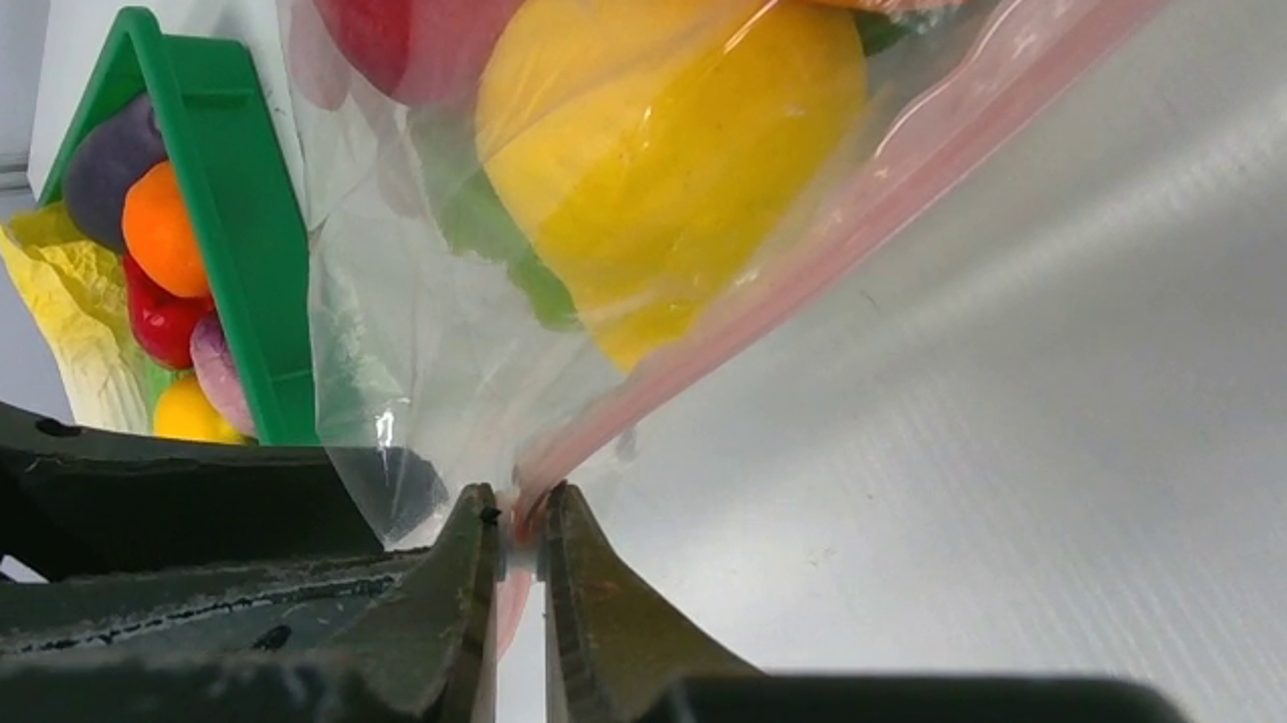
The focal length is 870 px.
Camera-relative depth: does the orange at pixel (158, 237) move closer or farther to get to the yellow fruit at pixel (671, 97)?
Answer: Closer
Considering the location of the red apple at pixel (164, 318), what displacement along the camera's left/right, up/down and forward/back would the yellow fruit at pixel (671, 97) need to reach it? In cm, please. Roughly is fine.
Answer: Left by 23 cm / down by 2 cm / forward by 33 cm
Against the yellow fruit at pixel (671, 97), is the orange at pixel (158, 237) positioned right or left in this shot?
Answer: Left
